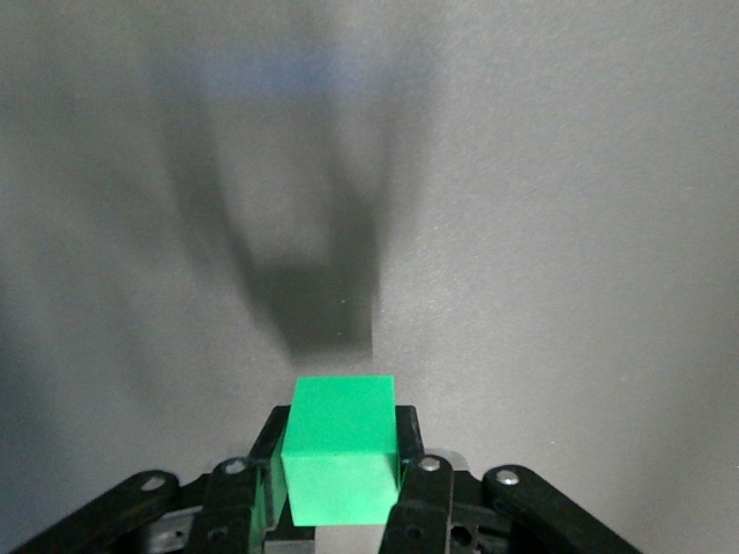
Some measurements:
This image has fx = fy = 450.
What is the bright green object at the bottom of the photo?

A cube

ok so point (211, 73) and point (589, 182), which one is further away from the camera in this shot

I'd go with point (589, 182).

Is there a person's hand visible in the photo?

No

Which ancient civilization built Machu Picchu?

The Inca

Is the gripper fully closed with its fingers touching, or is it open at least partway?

Open partway

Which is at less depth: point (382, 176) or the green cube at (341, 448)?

Going with the green cube at (341, 448).

